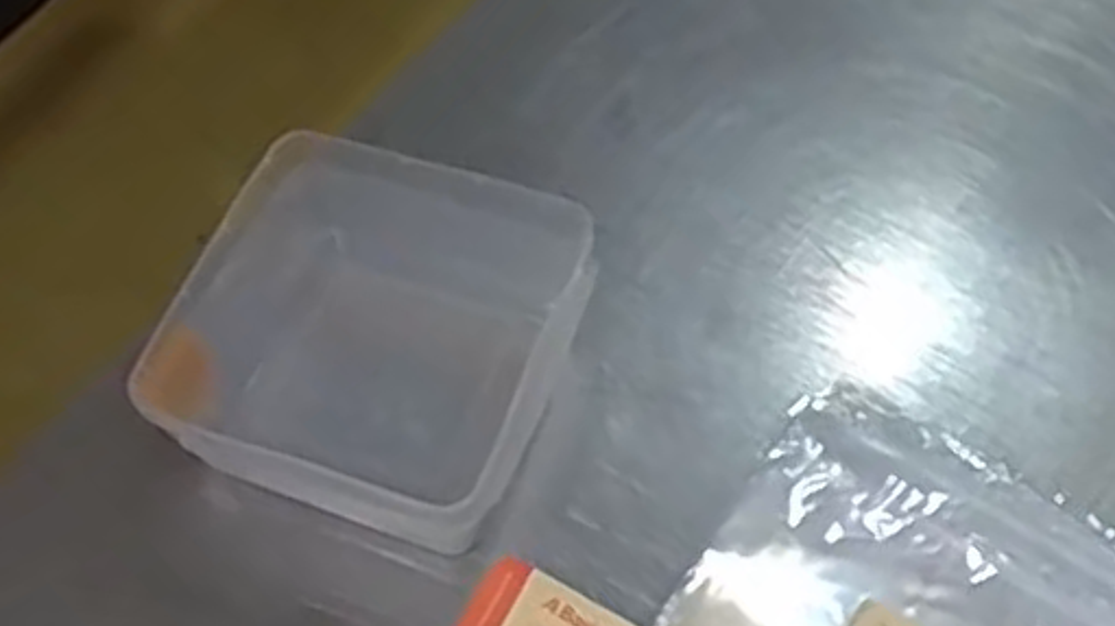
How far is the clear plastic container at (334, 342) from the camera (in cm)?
72.6
